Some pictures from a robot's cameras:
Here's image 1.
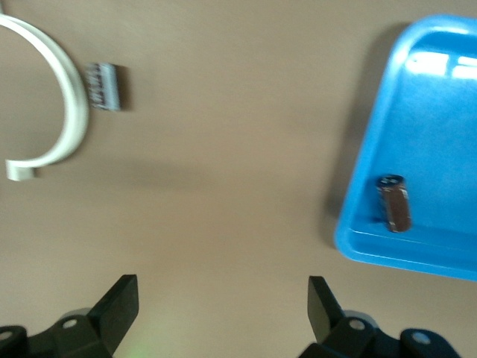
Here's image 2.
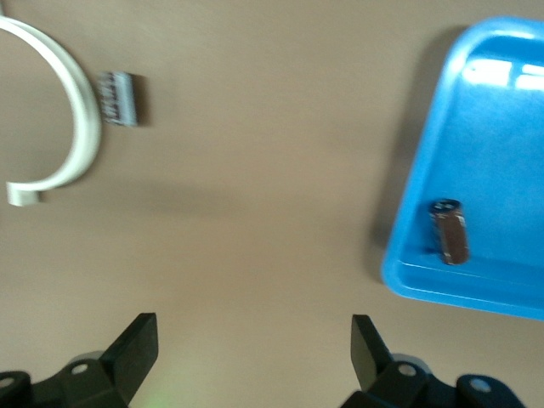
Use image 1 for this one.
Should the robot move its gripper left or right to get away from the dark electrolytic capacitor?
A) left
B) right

A

